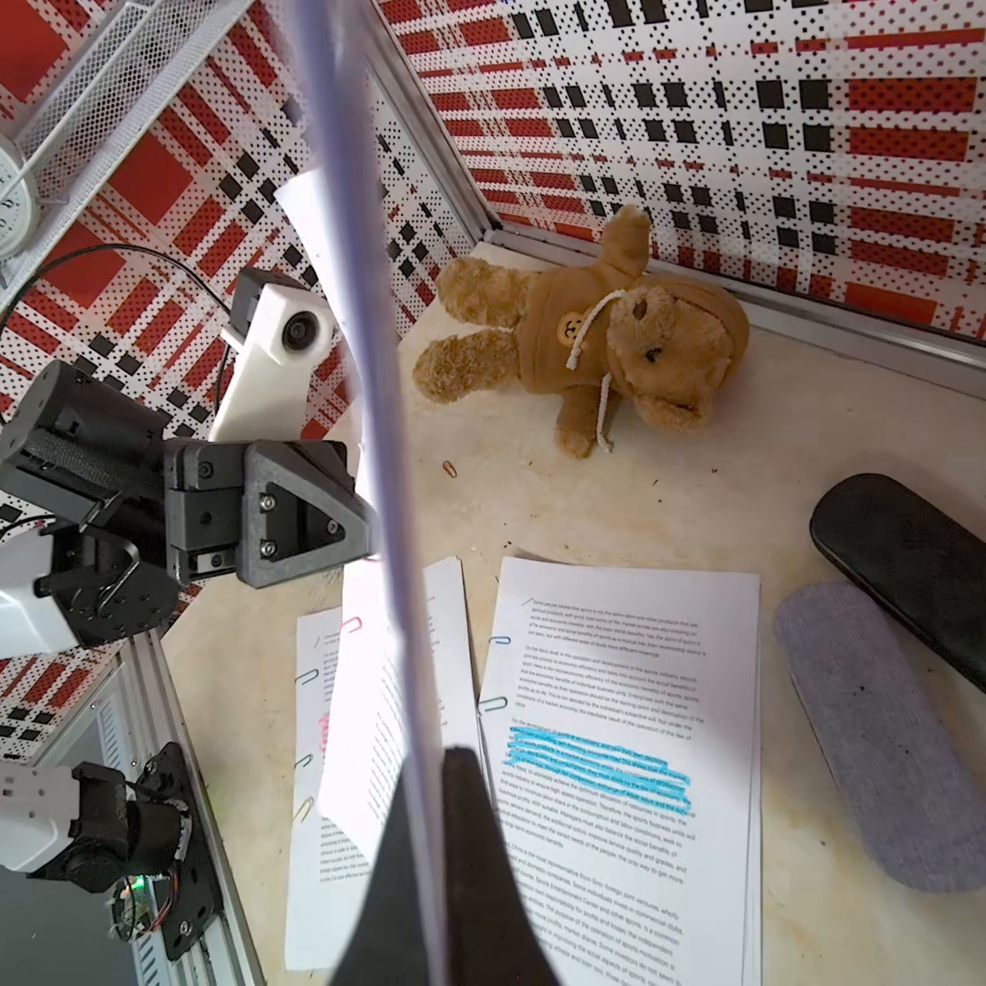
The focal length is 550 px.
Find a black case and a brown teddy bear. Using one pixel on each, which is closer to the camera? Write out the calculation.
Black case: pixel (962, 597), depth: about 32.7 cm
Brown teddy bear: pixel (595, 334), depth: about 50.1 cm
Depths: 32.7 < 50.1
Answer: black case
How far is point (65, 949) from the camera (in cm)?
61.3
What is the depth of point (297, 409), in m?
0.297
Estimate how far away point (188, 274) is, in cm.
65.3
